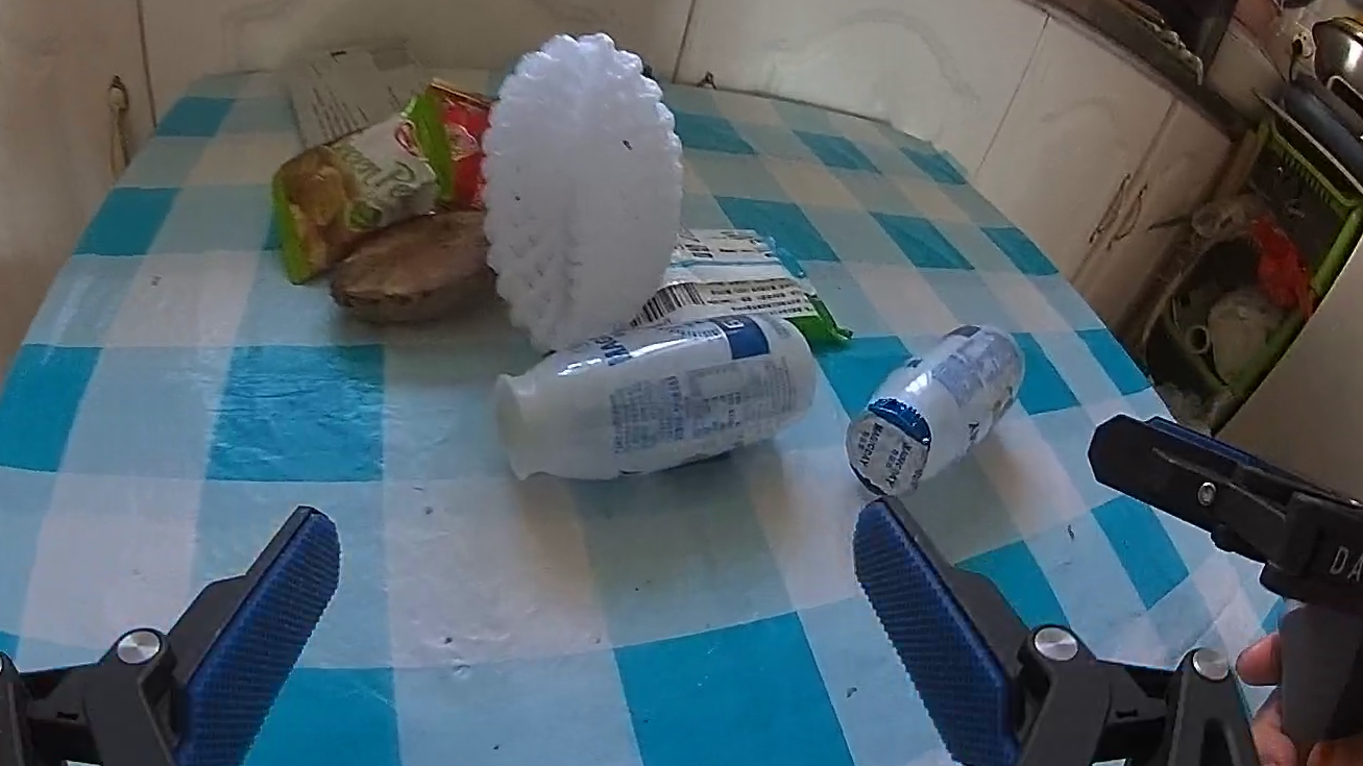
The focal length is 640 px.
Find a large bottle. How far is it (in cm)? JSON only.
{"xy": [653, 398], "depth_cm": 16.6}
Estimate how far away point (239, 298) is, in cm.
21.4
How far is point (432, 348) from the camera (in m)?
0.21
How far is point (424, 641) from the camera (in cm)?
14.0
